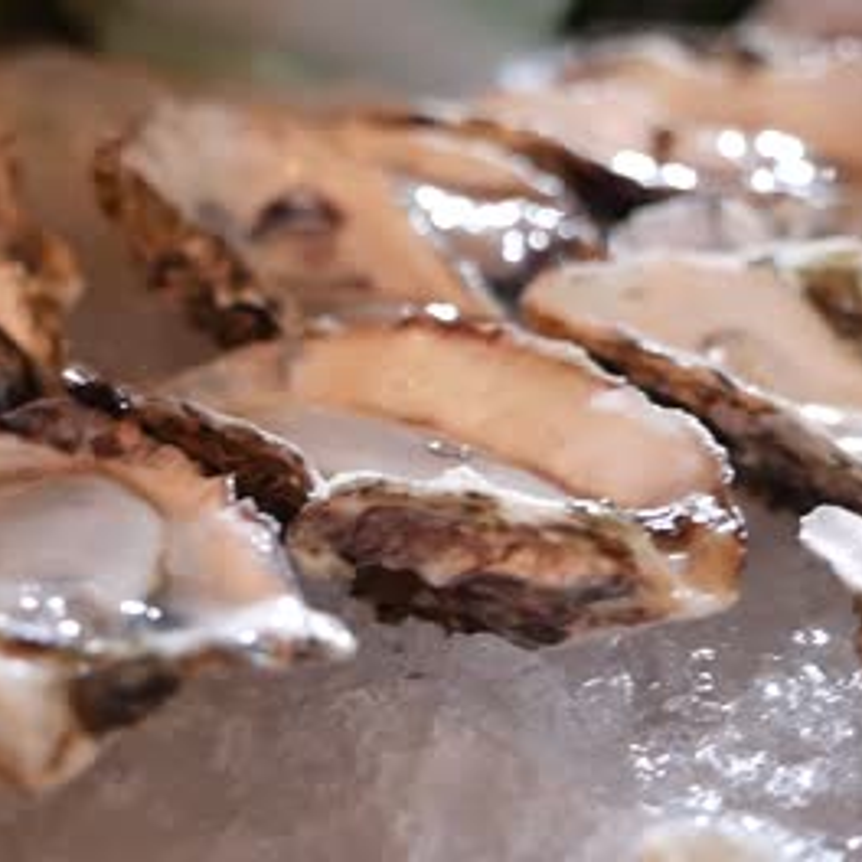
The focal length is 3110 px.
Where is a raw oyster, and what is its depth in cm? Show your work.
Location: (468, 478)
Endpoints: (76, 386), (736, 550)
Size in pixels = √((736 − 76)² + (550 − 386)²) = 680 px
Actual size ≈ 9.1 cm
Distance from the camera = focal length × actual size ÷ size in pixels = 3110 × 9.1 ÷ 680 = 41.6 cm
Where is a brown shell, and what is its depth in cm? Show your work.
Location: (452, 530)
Endpoints: (73, 393), (733, 595)
Size in pixels = √((733 − 73)² + (595 − 393)²) = 690 px
Actual size ≈ 8.9 cm
Distance from the camera = focal length × actual size ÷ size in pixels = 3110 × 8.9 ÷ 690 = 40.1 cm
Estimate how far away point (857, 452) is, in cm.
44.0
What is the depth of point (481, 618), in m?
0.404
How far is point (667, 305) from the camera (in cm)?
47.4
